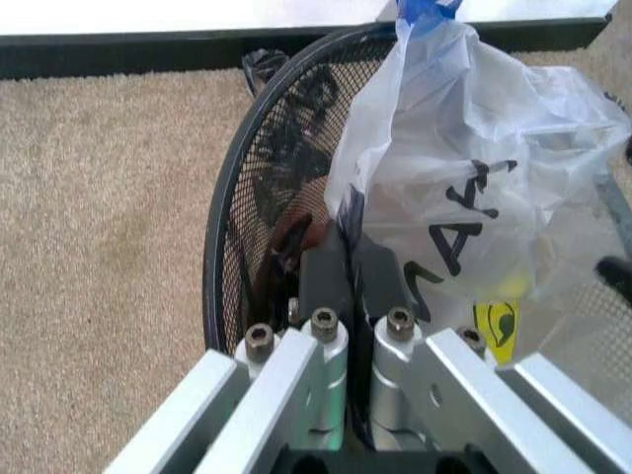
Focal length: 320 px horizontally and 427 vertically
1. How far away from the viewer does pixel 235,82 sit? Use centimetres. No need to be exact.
47 centimetres
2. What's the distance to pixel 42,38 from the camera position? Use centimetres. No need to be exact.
38 centimetres
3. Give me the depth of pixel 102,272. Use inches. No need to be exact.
14 inches
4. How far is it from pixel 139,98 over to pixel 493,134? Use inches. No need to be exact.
17 inches
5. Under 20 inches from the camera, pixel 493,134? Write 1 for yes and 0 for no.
1
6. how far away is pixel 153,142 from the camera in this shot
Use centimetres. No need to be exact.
42 centimetres
